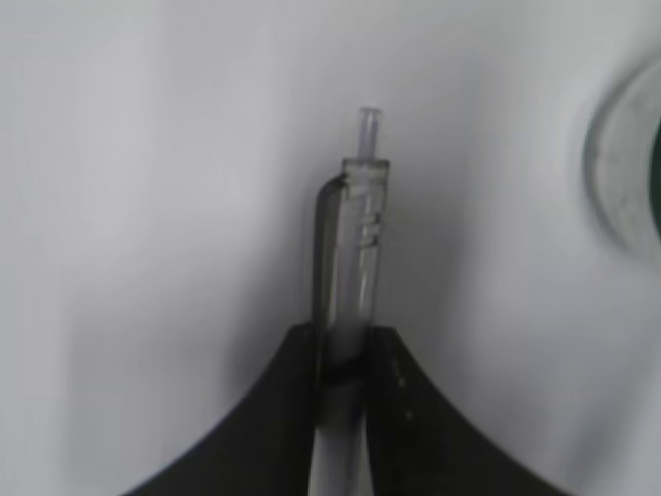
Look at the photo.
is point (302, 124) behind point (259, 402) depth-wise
yes
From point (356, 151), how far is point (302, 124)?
It comes to 1.4 cm.
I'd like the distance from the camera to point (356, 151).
Maybe 11.5 cm.
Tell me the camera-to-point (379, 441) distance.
9.8 cm from the camera.
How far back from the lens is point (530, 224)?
Point (530, 224) sits about 12.0 cm away.
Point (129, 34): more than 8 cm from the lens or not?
yes
